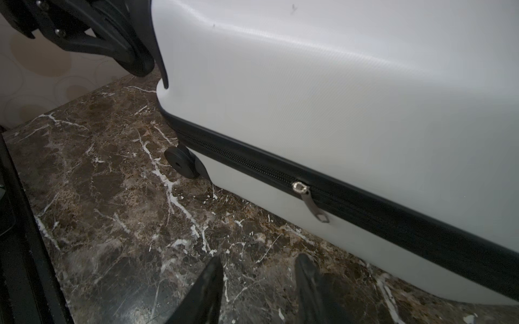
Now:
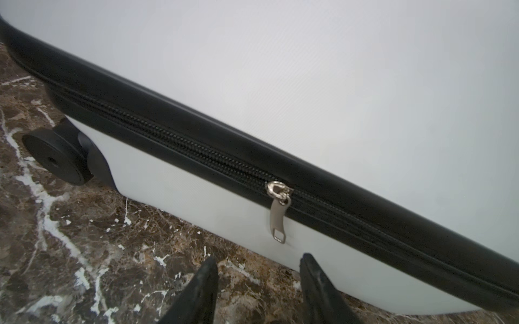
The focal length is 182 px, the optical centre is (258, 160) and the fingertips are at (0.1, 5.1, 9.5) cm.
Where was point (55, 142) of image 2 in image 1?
[179, 154]
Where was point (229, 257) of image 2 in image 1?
[288, 223]
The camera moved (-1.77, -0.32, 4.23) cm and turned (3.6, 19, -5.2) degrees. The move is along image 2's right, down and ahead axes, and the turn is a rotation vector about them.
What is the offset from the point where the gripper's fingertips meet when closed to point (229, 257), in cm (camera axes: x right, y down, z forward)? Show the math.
In image 1: (288, 223)
Lens distortion: small, but non-square pixels can throw off triangulation
Estimated depth ≈ 19.7 cm
Right of the camera ≈ -3.1 cm
Down from the camera ≈ 9.8 cm
Offset = (right, down, depth) - fingertips = (-3.1, 9.8, 19.7) - (0.1, 5.1, 9.5) = (-3.2, 4.7, 10.2) cm
Would closing now pinch that exact spot? no
